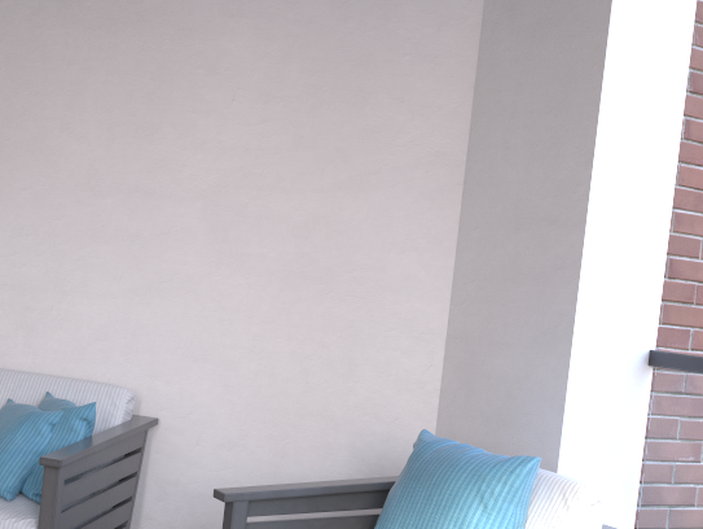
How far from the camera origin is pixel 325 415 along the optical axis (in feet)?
13.2

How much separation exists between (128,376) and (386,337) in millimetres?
970

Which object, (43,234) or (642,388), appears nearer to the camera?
(642,388)

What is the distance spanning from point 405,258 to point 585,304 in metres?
0.73

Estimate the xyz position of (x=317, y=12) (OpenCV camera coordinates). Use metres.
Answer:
(-0.12, -0.89, 4.10)

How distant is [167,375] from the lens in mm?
4149

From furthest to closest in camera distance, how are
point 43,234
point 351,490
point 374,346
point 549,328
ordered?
point 43,234
point 374,346
point 549,328
point 351,490

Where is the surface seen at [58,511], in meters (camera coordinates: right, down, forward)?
(-0.88, 0.74, 3.38)

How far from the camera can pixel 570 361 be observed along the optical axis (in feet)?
11.4

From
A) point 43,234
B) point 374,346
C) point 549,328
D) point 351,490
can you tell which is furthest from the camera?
point 43,234

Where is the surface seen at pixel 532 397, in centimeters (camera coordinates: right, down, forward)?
(55, 41, 359)

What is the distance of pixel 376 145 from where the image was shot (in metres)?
4.04

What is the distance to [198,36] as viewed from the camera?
165 inches

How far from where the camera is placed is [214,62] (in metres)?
4.17

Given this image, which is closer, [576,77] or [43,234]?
[576,77]

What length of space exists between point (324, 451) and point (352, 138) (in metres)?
1.10

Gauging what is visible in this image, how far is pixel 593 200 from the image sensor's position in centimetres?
349

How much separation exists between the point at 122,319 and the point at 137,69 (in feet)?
3.03

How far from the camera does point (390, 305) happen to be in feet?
13.1

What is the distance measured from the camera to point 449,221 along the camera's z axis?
3.98 meters

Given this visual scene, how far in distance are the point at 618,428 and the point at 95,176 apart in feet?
6.75

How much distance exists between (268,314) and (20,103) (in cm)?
127

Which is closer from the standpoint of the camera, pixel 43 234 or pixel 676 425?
pixel 676 425
